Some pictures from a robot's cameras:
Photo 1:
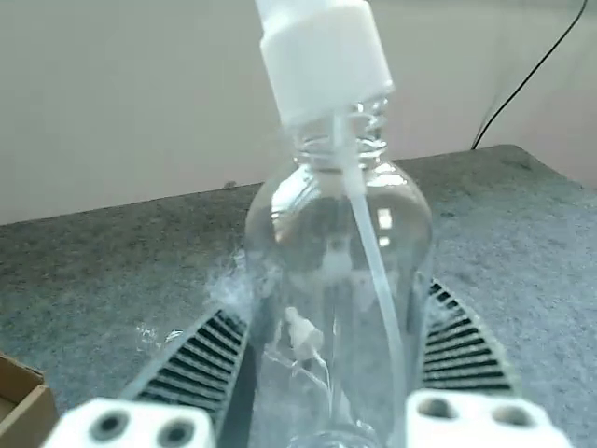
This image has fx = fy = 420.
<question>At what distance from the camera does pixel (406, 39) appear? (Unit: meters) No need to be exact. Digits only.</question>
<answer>0.48</answer>
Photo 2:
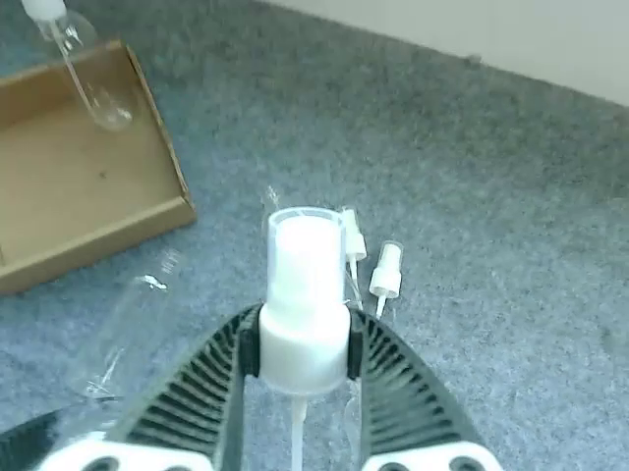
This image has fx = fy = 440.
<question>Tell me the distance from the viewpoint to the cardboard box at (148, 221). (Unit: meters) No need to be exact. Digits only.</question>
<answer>0.32</answer>
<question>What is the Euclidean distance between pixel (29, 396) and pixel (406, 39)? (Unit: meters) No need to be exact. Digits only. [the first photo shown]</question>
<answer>0.47</answer>
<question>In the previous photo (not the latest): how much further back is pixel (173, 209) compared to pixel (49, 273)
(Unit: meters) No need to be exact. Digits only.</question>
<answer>0.09</answer>
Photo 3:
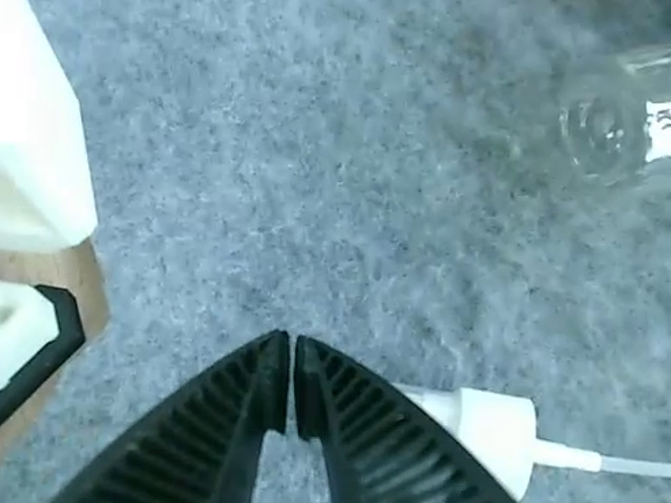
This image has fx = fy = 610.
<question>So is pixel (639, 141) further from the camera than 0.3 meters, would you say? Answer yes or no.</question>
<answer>No</answer>
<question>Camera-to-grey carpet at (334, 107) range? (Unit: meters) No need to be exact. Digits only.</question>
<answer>0.19</answer>
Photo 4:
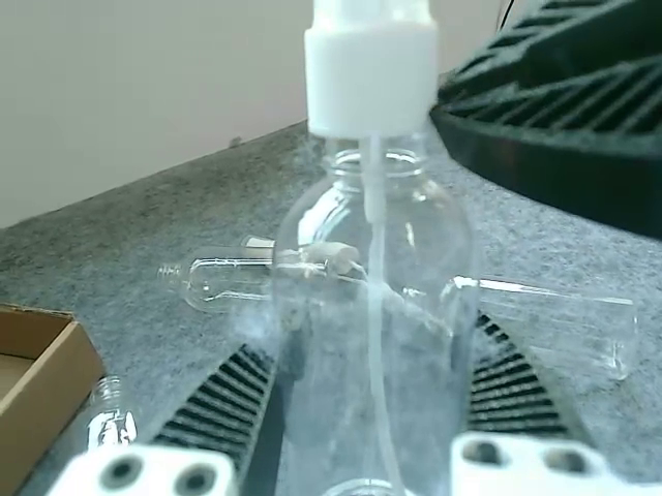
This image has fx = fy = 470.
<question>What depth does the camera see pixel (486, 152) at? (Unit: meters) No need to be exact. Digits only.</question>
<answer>0.07</answer>
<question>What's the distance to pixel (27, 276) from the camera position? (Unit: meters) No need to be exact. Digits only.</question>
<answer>0.34</answer>
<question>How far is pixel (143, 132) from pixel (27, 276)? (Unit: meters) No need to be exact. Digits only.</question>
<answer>0.16</answer>
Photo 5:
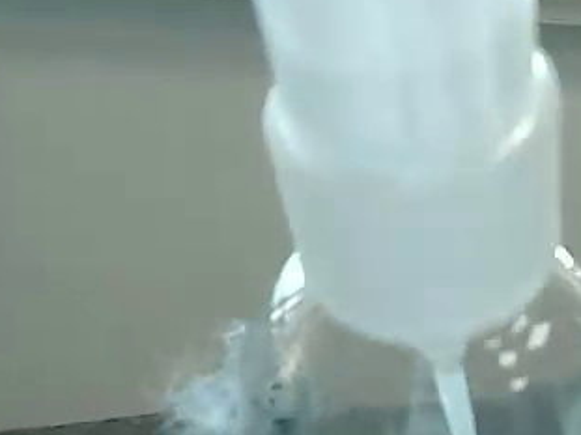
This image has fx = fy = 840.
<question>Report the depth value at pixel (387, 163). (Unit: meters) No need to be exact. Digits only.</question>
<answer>0.09</answer>
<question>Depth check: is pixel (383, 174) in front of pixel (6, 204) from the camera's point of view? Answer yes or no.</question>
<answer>Yes</answer>
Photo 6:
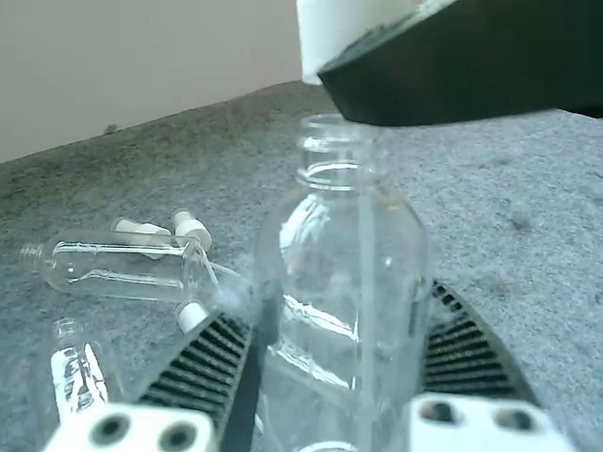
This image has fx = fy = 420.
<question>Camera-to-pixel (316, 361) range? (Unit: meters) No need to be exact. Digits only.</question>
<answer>0.11</answer>
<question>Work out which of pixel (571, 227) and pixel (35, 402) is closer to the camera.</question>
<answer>pixel (35, 402)</answer>
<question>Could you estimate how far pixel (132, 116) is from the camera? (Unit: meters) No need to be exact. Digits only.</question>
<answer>0.46</answer>
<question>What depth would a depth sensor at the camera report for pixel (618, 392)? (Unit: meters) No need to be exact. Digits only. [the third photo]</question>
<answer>0.16</answer>
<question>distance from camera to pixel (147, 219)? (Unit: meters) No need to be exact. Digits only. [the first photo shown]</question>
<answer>0.42</answer>
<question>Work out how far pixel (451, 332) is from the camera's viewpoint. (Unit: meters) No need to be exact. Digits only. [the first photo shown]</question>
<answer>0.10</answer>
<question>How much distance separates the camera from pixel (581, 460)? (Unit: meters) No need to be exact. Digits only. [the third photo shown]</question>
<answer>0.15</answer>
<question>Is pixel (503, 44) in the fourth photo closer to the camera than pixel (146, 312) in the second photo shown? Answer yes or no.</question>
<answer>Yes</answer>
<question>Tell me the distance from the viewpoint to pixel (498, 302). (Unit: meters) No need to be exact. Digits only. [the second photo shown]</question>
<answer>0.34</answer>
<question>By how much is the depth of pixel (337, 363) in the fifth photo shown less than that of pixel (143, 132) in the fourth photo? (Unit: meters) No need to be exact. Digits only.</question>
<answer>0.32</answer>
